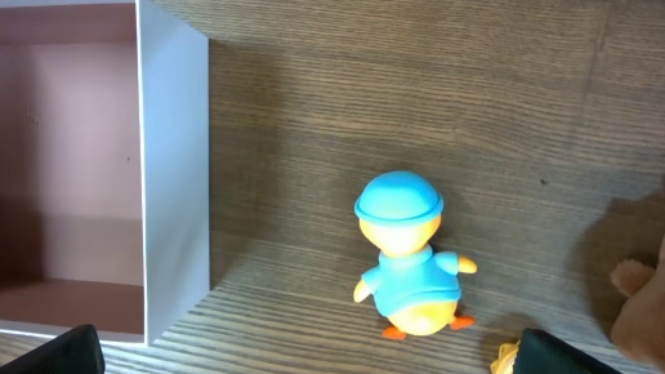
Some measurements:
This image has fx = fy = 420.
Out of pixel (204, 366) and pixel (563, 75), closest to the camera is pixel (563, 75).
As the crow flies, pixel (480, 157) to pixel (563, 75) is 7cm.
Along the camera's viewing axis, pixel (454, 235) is 29cm out.
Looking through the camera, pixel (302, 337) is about 31cm away.
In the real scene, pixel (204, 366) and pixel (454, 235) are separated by 22cm, point to point.
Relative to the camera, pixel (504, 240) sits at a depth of 29cm.
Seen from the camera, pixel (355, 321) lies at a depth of 30cm.
